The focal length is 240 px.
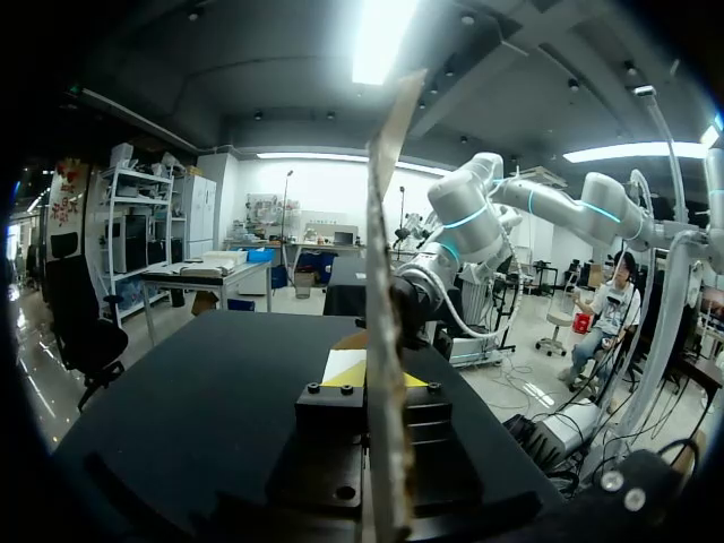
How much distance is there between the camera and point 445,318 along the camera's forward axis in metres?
1.303

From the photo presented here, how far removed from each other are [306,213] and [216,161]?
82.30 inches

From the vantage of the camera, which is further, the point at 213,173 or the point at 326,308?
the point at 213,173

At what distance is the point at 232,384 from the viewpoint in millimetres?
346

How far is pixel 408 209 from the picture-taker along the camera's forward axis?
446.8 centimetres

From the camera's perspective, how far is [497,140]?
12.069 feet

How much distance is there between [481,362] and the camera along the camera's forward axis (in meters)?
1.717

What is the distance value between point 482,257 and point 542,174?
13.364 ft

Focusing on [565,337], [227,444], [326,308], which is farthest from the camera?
[565,337]

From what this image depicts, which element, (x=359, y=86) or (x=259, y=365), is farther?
(x=359, y=86)

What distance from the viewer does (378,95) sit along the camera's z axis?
2.836 m

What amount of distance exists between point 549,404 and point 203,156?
5826 mm

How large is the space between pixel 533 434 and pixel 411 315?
101.9 centimetres

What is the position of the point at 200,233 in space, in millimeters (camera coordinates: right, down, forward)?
(-2754, -742, 3043)

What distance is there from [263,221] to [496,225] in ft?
14.863

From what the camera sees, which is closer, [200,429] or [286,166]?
[200,429]

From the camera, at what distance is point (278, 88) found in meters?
2.540

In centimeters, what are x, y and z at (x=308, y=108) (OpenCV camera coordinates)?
(-112.4, -300.6, 325.6)

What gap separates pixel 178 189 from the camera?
2.467 metres

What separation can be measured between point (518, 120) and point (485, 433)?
4.357 meters

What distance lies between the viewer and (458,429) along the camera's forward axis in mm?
292

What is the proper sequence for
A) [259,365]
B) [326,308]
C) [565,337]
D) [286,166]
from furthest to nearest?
[286,166]
[565,337]
[326,308]
[259,365]

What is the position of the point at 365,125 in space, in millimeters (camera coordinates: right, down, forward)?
(-126, -2960, 3857)
